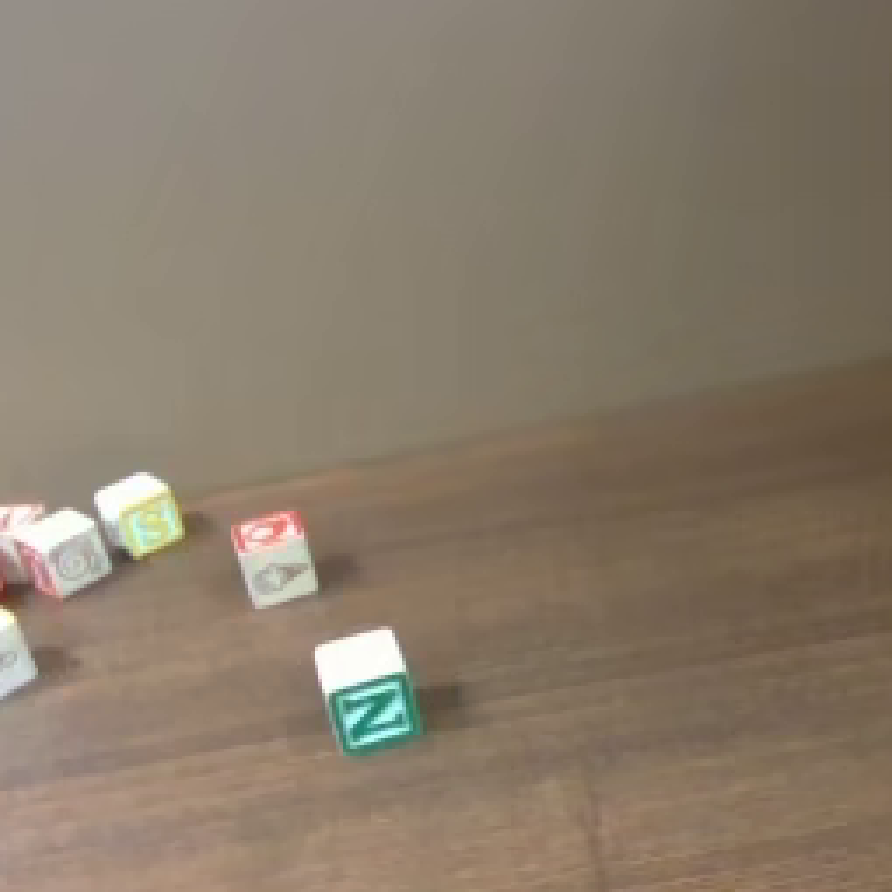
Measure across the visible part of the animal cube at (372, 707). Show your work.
Actual size ≈ 4.0 cm
Endpoints: (354, 639), (383, 747)
Size in the image = √((383 − 354)² + (747 − 639)²) = 112 px
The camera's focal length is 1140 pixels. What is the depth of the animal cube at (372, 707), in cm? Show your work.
Distance = focal length × actual size / size in the image = 1140 × 4.0 / 112 = 40.7 cm
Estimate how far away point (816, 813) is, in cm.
34.6
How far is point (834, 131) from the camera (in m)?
0.595
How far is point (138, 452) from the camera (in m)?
0.623
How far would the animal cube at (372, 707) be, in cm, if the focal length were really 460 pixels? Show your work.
Distance = focal length × actual size / size in the image = 460 × 4.0 / 112 = 16.4 cm
